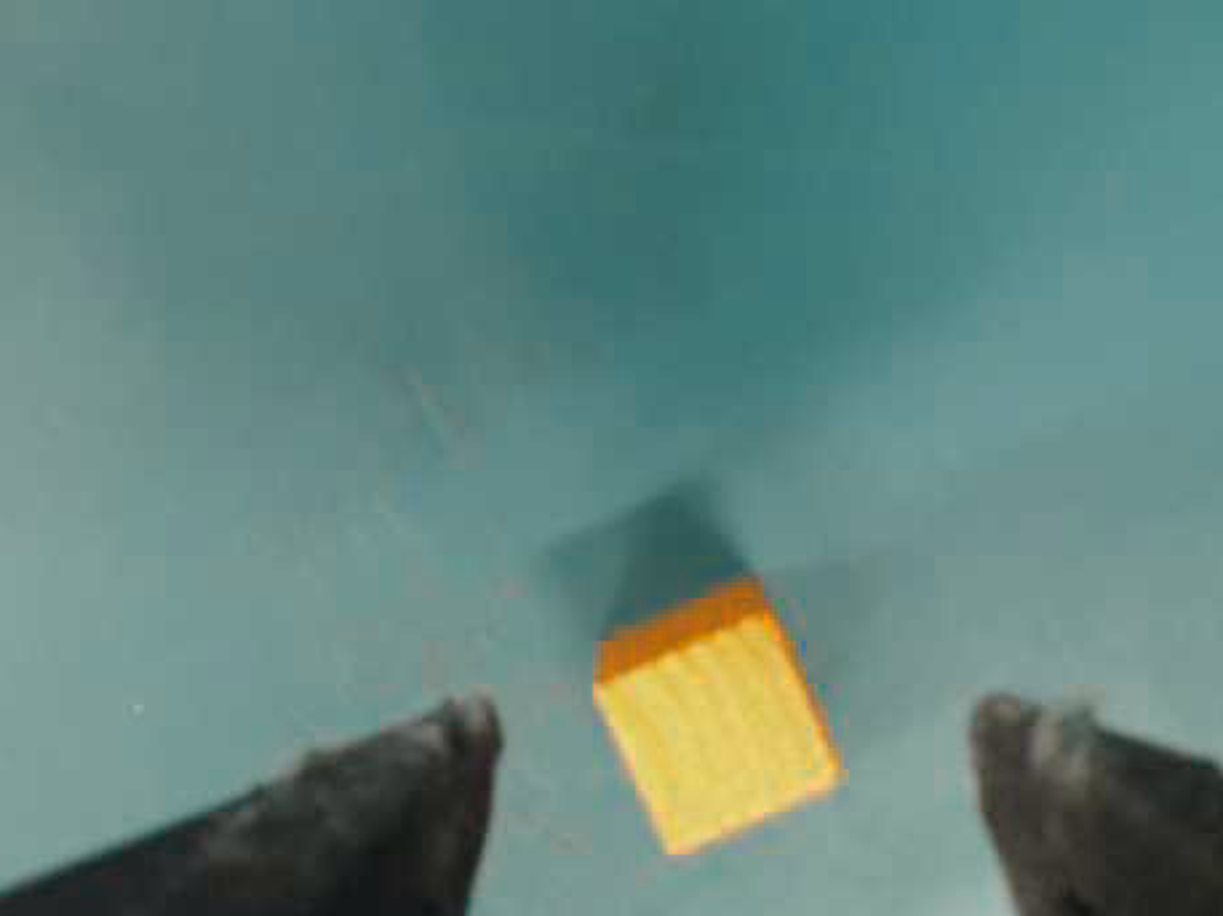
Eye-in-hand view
What does the orange block measure across?
A: 4.5 inches
B: 1.6 inches
C: 1.0 inches
D: 2.7 inches
C
